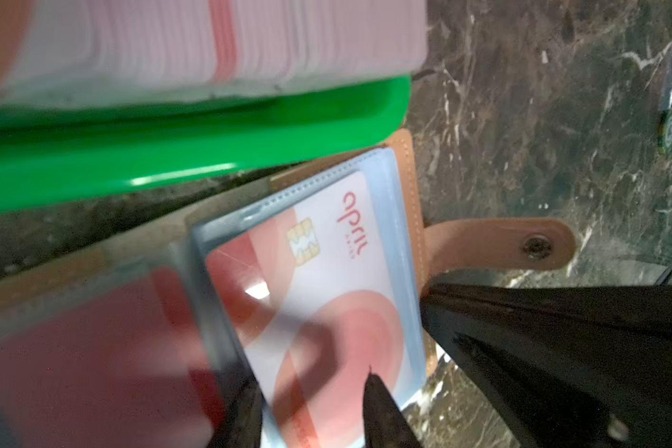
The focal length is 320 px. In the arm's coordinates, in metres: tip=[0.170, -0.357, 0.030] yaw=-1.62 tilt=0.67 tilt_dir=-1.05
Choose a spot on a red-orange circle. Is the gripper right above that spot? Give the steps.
Red-orange circle: pixel (322, 311)
Spot straight below the gripper: (303, 385)
Offset right in the picture ≈ 0.006 m
Offset up in the picture ≈ 0.021 m
Picture right, in the arm's axes = (cos(yaw), sin(yaw)) = (cos(-1.62), sin(-1.62)) = (-0.049, -0.999)
Picture up, in the arm's axes = (-sin(yaw), cos(yaw)) = (0.999, -0.049)
Move = offset right × picture right + offset up × picture up = 0.006 × (-0.049, -0.999) + 0.021 × (0.999, -0.049) = (0.021, -0.007) m
New position = tip + move = (0.170, -0.357) + (0.021, -0.007) = (0.191, -0.364) m
Length of the move = √(0.021² + (-0.007)²) = 0.022 m
Lined up (within 0.02 m)? 0.022 ≥ 0.02, so no
